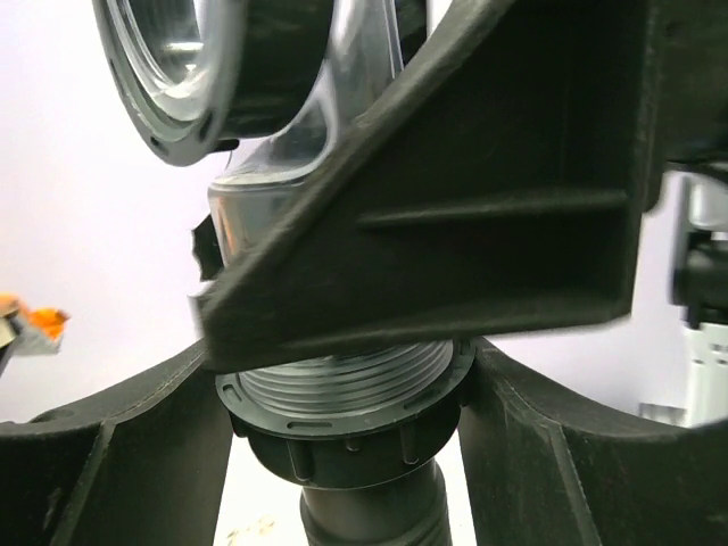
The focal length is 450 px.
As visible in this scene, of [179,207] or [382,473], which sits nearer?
[382,473]

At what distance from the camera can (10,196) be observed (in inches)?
23.06

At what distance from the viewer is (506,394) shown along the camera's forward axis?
91 millimetres

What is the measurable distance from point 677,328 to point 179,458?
2.741 ft

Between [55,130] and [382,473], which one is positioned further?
[55,130]

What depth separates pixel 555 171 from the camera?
8.1 cm

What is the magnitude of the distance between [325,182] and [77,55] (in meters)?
0.772

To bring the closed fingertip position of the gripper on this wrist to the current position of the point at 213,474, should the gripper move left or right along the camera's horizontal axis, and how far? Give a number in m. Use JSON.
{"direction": "left", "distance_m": 0.034}

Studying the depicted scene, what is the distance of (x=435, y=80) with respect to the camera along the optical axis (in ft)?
0.233

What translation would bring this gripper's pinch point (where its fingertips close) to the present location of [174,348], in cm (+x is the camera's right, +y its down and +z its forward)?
(-34.5, 10.9, 66.1)

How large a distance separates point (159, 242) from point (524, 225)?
797 millimetres

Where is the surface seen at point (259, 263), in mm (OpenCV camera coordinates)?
(-18, -2, 73)

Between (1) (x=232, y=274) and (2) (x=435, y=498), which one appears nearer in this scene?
(1) (x=232, y=274)

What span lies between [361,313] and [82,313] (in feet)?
2.398

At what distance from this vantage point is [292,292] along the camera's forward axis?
76mm

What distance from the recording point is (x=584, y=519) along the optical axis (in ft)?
0.205

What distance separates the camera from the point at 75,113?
0.646 m

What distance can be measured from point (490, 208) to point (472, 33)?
0.028m

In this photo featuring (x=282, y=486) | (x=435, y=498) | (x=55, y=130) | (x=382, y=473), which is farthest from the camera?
(x=282, y=486)

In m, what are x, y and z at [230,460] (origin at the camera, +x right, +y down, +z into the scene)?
(-0.252, 0.335, 0.816)

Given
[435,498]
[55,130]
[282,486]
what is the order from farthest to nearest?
1. [282,486]
2. [55,130]
3. [435,498]

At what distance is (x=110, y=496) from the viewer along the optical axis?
7.1cm

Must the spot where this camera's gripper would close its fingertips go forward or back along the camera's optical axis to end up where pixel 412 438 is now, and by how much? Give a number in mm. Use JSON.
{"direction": "back", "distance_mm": 47}

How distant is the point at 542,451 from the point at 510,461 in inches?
0.74

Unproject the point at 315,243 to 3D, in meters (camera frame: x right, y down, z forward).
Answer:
(-0.009, -0.006, 0.074)

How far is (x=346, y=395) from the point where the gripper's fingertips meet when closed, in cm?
4.9

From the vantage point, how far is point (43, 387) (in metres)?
0.627
